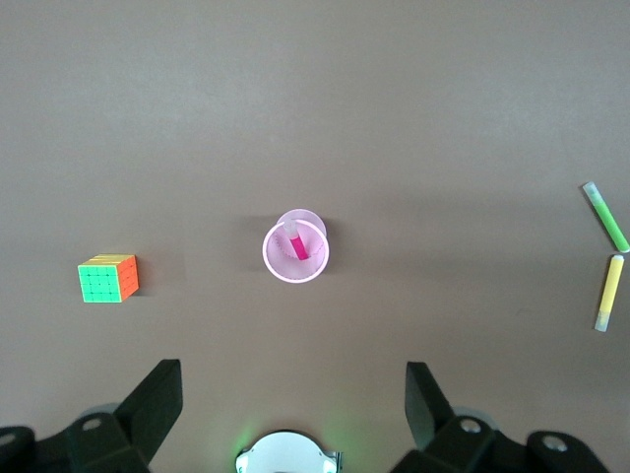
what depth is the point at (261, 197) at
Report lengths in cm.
60.1
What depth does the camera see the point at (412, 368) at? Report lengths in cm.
14.2
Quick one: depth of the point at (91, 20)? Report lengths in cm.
54.4
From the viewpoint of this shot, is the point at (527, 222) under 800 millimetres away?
yes
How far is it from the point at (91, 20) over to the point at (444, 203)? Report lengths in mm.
587
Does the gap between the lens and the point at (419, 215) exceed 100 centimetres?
no
